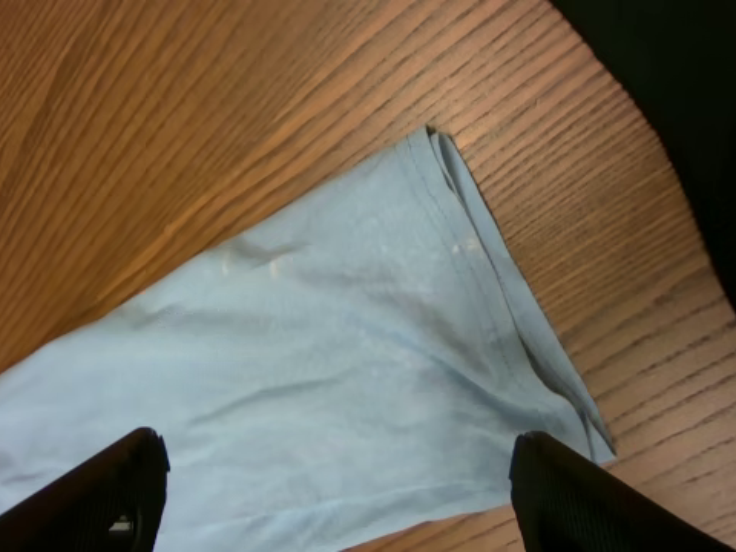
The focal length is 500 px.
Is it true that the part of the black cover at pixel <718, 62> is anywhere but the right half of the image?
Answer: no
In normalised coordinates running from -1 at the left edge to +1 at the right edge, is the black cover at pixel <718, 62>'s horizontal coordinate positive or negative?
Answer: positive
